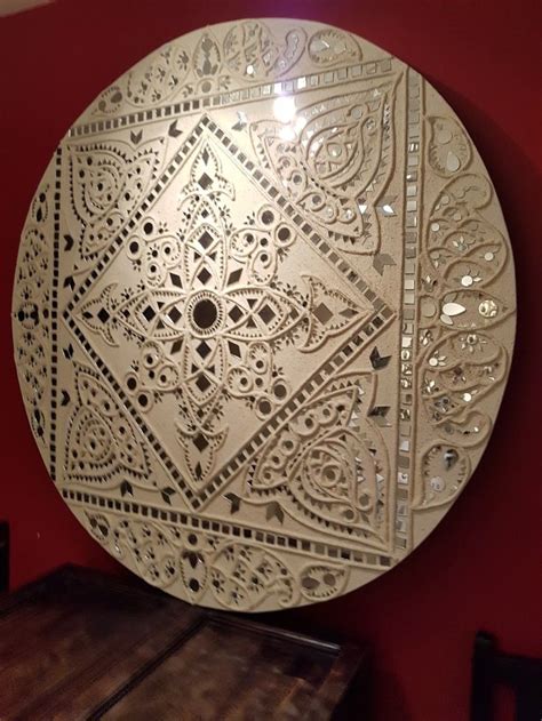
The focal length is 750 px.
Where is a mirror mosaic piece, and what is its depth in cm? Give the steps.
Position in the image: (264, 312)
Opposite edges: (241, 609), (283, 19)
Size in the image = √((283 − 241)² + (609 − 19)²) = 591 px
Real size ≈ 119.0 cm
Depth = focal length × real size / size in the image = 750 × 119.0 / 591 = 151.0 cm
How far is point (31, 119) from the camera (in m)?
1.934
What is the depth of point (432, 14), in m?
1.454
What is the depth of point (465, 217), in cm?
137.0
